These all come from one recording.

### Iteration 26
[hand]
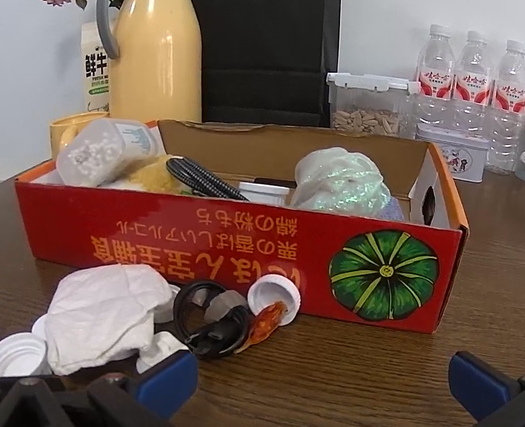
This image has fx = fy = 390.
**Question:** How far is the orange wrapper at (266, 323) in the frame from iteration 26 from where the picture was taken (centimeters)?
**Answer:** 20.6 centimetres


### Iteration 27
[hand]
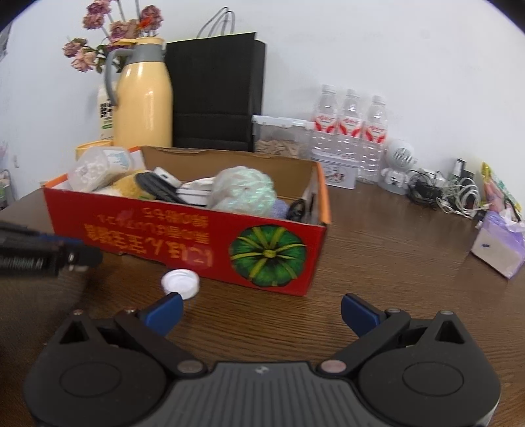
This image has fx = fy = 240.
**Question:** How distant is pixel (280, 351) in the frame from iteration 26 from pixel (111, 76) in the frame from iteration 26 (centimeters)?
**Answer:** 46.0 centimetres

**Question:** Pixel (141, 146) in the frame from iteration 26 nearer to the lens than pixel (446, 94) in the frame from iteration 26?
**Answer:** yep

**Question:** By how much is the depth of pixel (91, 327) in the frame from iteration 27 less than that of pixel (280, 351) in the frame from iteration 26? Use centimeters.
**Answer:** 13.6 centimetres

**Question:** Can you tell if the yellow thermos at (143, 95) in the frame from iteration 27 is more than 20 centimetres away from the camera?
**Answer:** yep

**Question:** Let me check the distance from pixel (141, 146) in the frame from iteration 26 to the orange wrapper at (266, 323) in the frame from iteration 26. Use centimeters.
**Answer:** 19.2 centimetres

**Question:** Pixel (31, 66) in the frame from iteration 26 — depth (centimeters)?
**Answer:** 87.8 centimetres

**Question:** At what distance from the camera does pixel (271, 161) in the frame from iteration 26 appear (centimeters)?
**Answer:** 44.0 centimetres

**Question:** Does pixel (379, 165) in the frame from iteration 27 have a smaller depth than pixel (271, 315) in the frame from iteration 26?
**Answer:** nope

